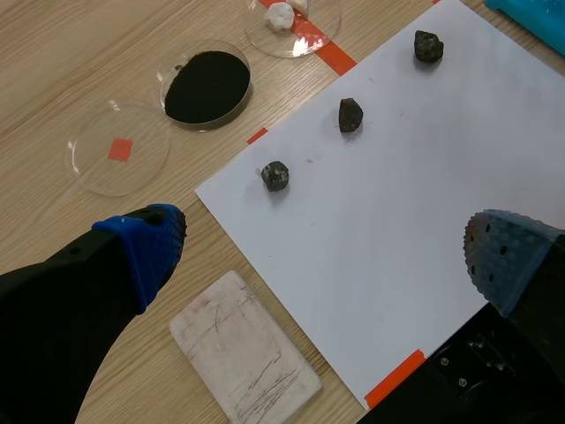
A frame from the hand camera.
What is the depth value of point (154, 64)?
0.326 m.
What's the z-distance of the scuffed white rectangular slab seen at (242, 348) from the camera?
0.236 m.
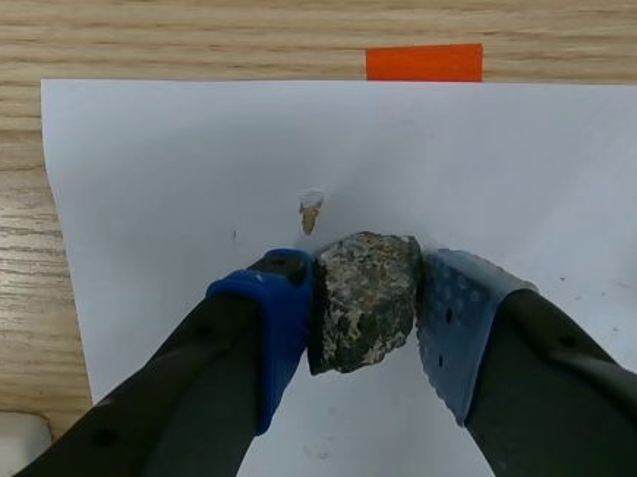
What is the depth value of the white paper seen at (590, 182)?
0.108 m.
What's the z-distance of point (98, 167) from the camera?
0.112 m.
